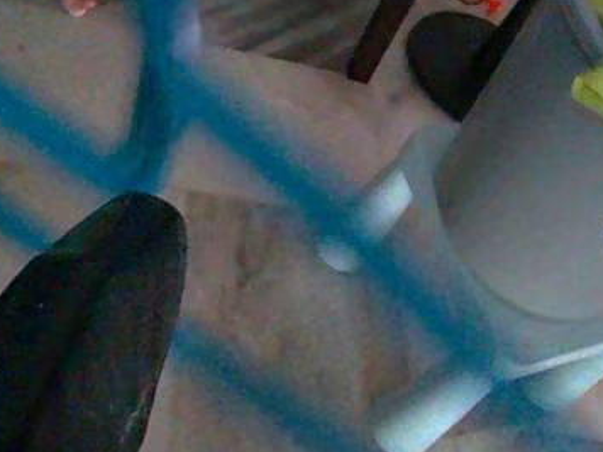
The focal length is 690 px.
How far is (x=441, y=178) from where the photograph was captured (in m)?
0.706

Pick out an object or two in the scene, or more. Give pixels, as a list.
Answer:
- blurred blue hanger (153, 29)

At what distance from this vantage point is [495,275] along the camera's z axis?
651 mm

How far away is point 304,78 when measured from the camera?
1.116 metres

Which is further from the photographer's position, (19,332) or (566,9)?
(566,9)

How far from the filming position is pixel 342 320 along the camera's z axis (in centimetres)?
94.3

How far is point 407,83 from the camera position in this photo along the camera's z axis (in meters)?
1.180

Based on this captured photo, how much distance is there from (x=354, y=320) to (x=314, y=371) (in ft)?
0.310

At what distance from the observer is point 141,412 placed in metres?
0.087

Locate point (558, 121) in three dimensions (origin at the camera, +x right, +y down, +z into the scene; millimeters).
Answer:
(191, -78, 489)

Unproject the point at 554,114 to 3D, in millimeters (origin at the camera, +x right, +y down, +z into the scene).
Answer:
(189, -83, 491)

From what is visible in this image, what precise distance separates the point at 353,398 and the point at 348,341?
7.7 centimetres

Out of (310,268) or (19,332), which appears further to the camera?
(310,268)

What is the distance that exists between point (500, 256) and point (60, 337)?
59.8cm

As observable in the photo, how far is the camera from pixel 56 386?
64 mm

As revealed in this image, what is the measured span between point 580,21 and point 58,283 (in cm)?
45.7

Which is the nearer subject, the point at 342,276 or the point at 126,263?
the point at 126,263

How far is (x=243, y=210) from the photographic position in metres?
0.971
